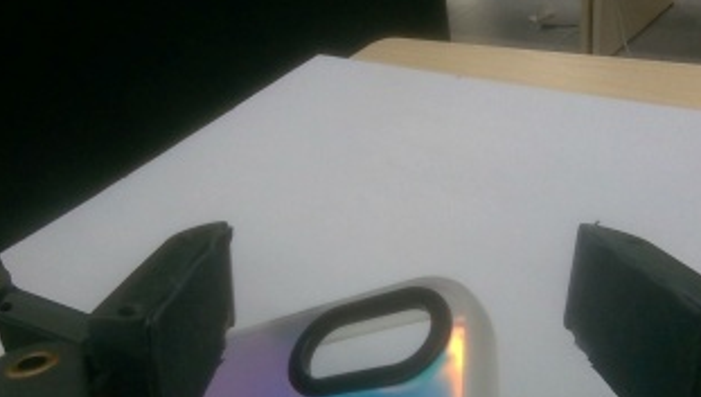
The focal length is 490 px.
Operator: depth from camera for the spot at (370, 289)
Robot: roughly 26.2 cm
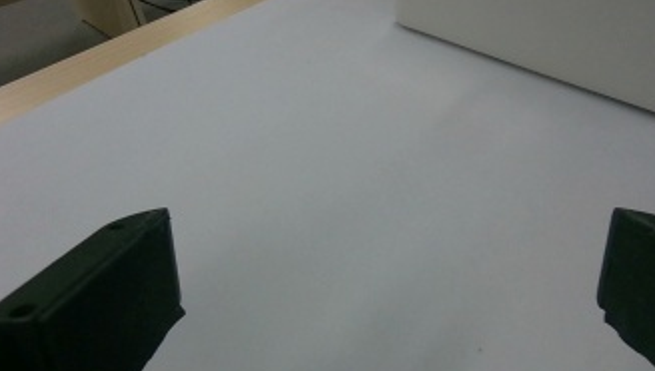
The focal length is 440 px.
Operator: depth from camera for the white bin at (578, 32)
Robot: roughly 29.3 cm
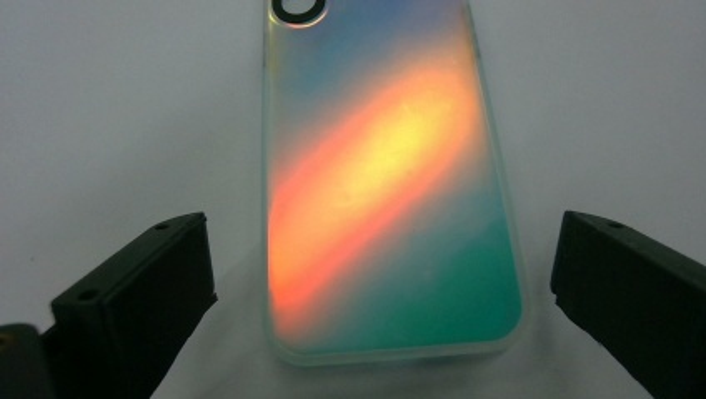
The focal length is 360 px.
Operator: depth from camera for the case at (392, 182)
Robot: roughly 12.4 cm
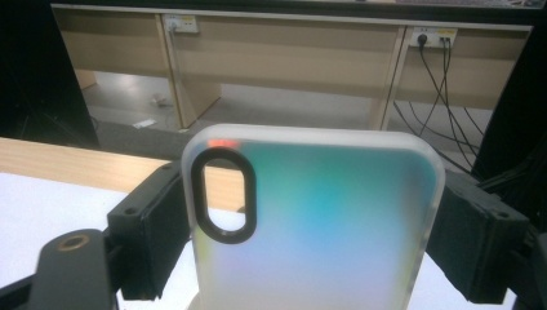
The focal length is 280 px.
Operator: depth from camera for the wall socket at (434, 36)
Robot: roughly 119.7 cm
